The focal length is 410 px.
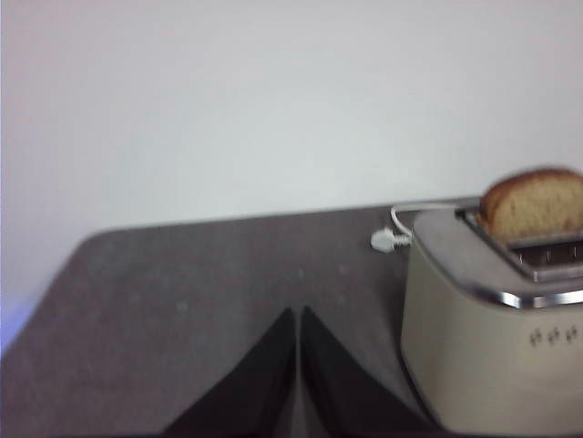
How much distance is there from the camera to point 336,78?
2.306ft

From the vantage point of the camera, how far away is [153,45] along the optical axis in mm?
647

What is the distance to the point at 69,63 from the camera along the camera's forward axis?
64.3cm

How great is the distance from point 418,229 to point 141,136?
20.48 inches

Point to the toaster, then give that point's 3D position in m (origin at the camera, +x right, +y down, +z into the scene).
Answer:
(483,357), at (0.141, 0.105, 0.317)

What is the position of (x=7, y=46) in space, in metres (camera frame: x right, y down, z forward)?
(-0.439, -0.260, 0.623)

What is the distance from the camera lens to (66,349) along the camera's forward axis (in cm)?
51.0

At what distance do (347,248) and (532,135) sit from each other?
1.437 feet

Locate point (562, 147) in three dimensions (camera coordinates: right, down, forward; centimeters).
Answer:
(52.2, -14.2, 82.1)

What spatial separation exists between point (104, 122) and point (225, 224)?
0.266m

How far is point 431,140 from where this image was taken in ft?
2.550

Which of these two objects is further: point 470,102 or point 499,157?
point 499,157

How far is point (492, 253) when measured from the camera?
33.1cm

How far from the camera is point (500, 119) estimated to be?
774 millimetres

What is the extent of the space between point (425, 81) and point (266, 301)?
468mm

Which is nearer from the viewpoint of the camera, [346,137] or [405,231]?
[405,231]

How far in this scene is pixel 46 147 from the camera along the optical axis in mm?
692

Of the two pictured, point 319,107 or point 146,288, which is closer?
point 146,288
